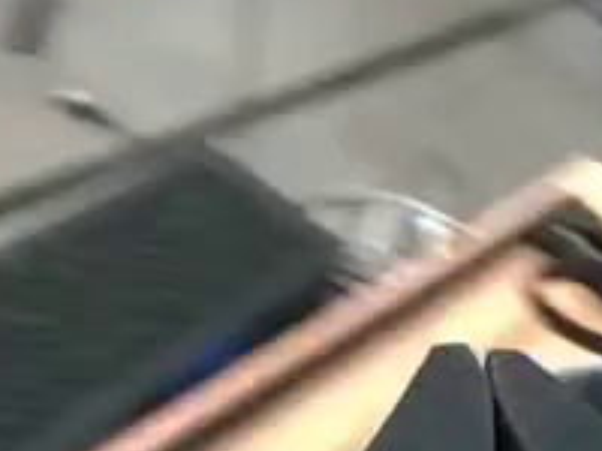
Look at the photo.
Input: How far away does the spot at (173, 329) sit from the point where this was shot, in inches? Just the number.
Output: 40.8
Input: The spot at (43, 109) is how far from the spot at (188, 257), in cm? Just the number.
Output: 114.3
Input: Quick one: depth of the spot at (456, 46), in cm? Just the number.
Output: 266.9
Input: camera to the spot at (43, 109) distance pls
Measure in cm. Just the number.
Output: 214.4
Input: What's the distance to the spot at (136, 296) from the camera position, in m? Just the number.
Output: 1.062
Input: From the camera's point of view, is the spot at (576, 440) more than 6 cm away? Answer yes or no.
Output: Yes
